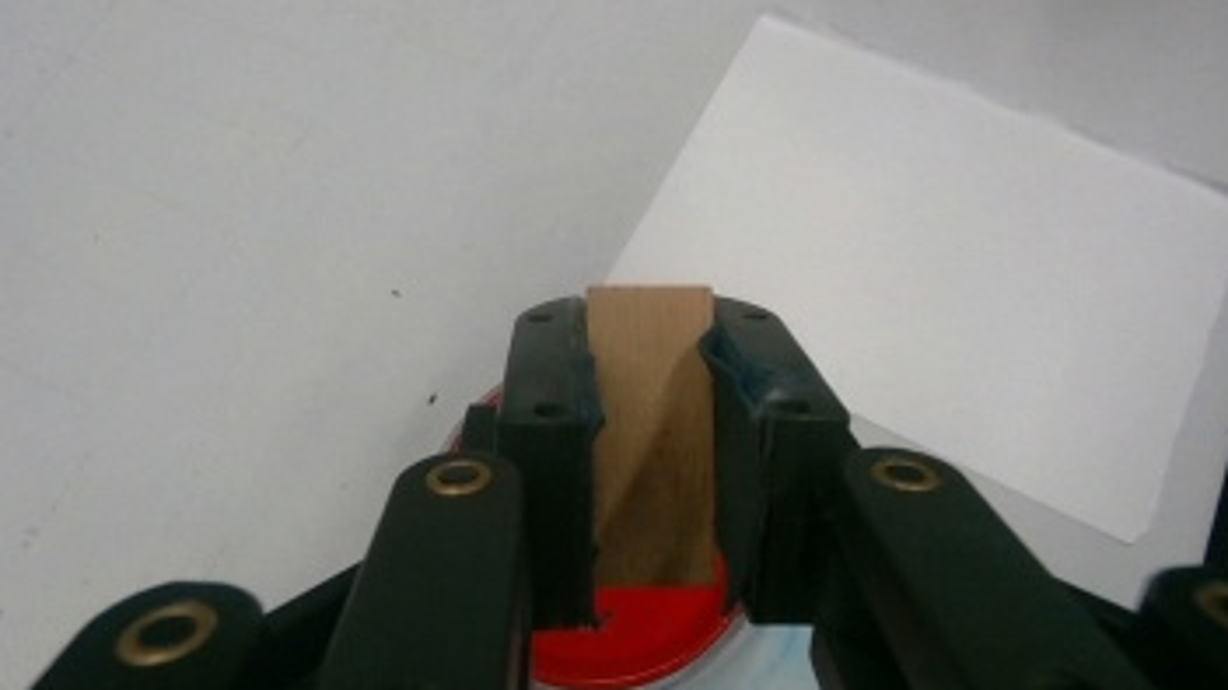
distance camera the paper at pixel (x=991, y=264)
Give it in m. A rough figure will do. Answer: around 0.20m
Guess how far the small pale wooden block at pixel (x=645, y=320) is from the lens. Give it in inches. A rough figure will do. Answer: around 4in
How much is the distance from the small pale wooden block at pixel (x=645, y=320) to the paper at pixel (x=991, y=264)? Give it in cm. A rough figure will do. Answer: around 14cm
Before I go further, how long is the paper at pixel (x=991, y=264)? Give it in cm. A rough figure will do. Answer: around 15cm
